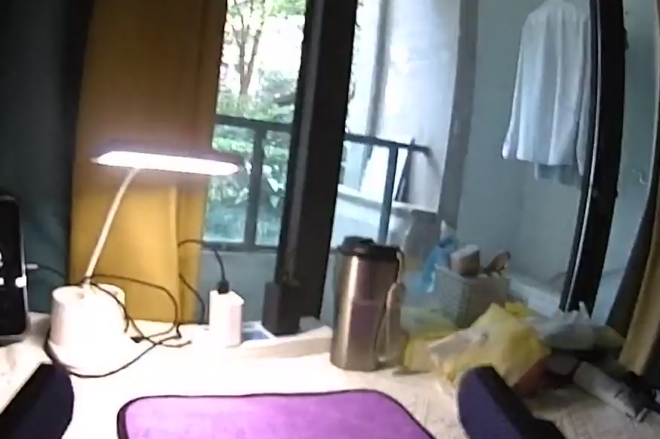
From the camera's view, to catch the lit white lamp before it topples sideways into the steel tumbler, put the support on its left or right side?
right

A tray lid slides in from the camera's right side. Which is hidden last: the steel tumbler or the lit white lamp?
the lit white lamp

